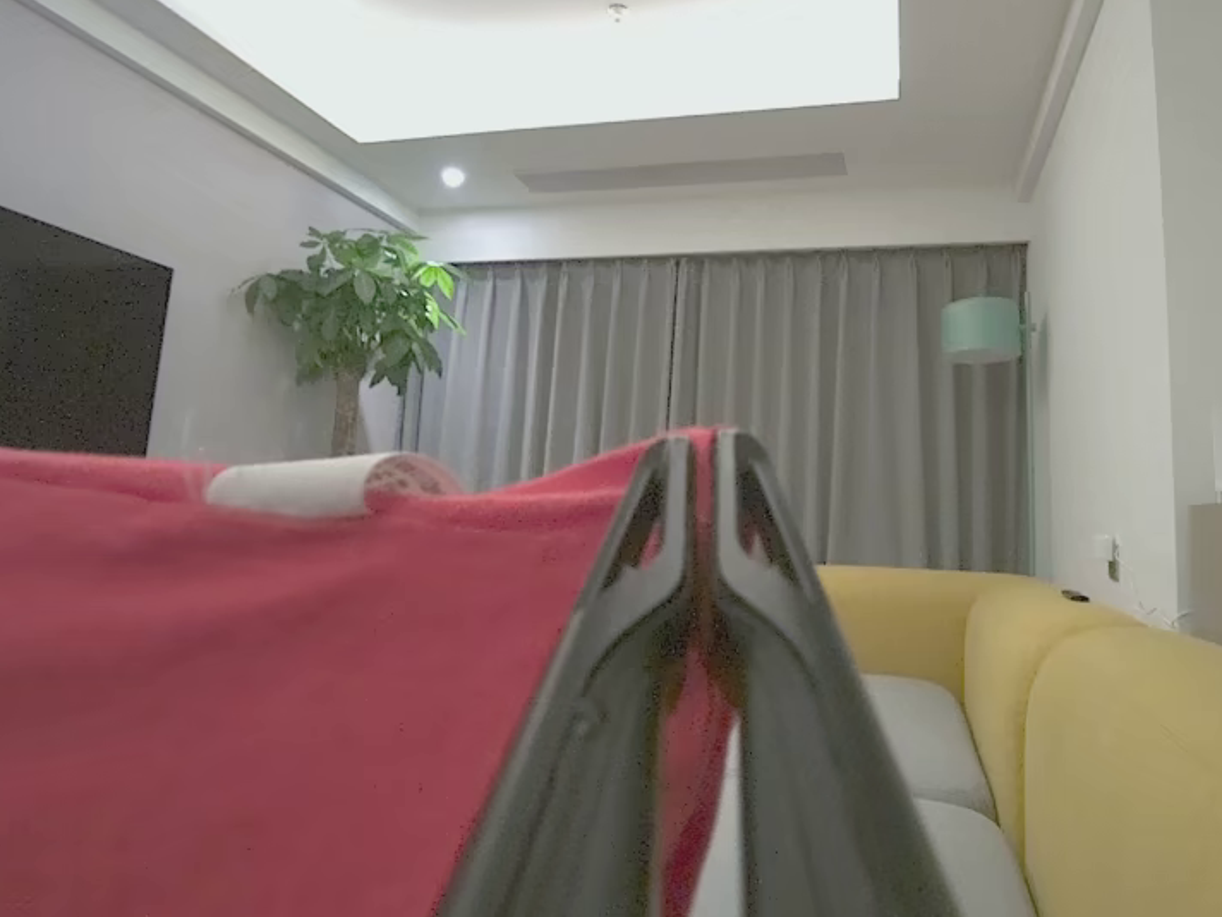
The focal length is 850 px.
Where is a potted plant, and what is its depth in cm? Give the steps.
Position in the image: (361, 303)
Edges: (297, 368), (427, 260)
Span in pixels = √((427 − 297)² + (368 − 260)²) = 169 px
Physical span ≈ 67.6 cm
Depth = focal length × physical span ÷ span in pixels = 850 × 67.6 ÷ 169 = 340.0 cm
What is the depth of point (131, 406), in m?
2.630
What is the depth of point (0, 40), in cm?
232.3
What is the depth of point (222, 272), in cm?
309.6
